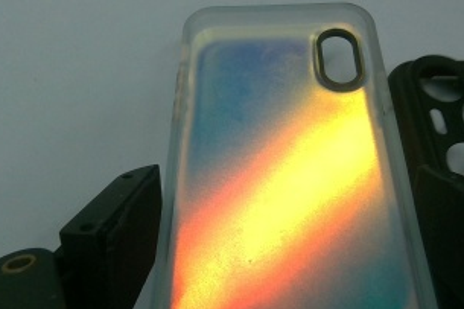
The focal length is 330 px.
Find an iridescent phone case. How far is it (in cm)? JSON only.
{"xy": [291, 283], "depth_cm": 8.5}
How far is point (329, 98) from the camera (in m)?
0.106
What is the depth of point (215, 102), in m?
0.108
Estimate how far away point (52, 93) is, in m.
0.138
